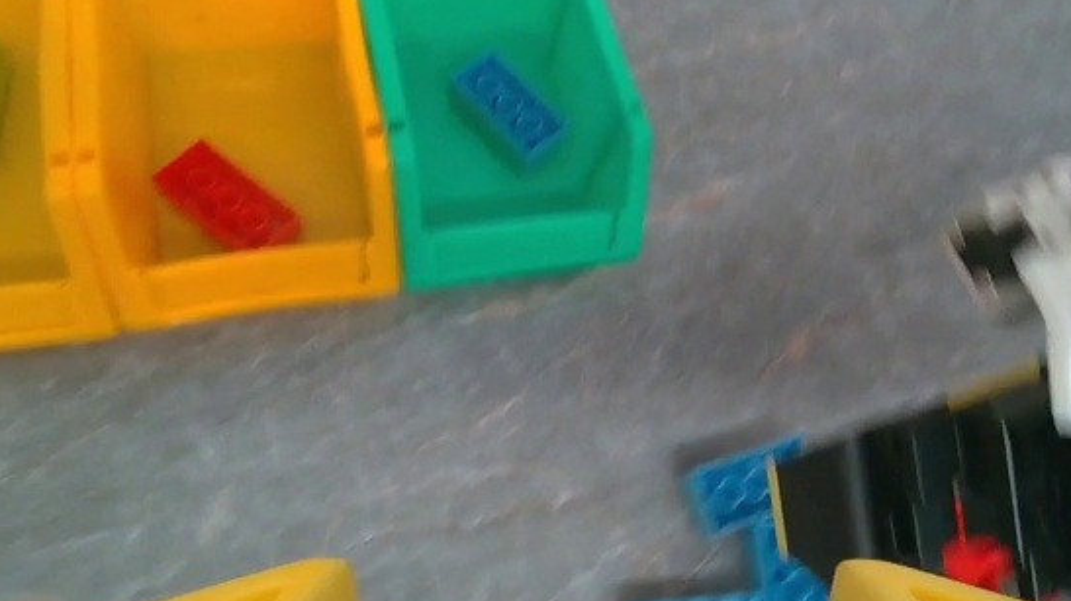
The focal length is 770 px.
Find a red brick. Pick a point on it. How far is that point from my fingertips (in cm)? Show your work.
Where the fingertips would meet: pixel (591, 594), depth ≈ 9.4 cm
Red brick: pixel (226, 194), depth ≈ 36.8 cm
Forward = object depth - fingertip depth = 36.8 - 9.4 = 27.4 cm
Right of the fingertips ≈ -17.2 cm
Down from the fingertips ≈ -9.0 cm
Distance = √(forward² + right² + down²) = √(27.4² + (-17.2)² + (-9.0)²) = 33.6 cm
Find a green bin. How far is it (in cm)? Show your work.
Location: (523, 249)
Edges: (383, 106), (627, 67)
Span in pixels = √((627 - 383)² + (106 - 67)²) = 247 px
True span ≈ 12.0 cm
Distance from the camera = focal length × true span / span in pixels = 770 × 12.0 / 247 = 37.4 cm
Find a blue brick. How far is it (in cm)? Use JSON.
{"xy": [508, 104], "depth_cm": 42.4}
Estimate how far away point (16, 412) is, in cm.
33.6
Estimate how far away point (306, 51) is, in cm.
42.8
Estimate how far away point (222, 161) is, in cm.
37.2
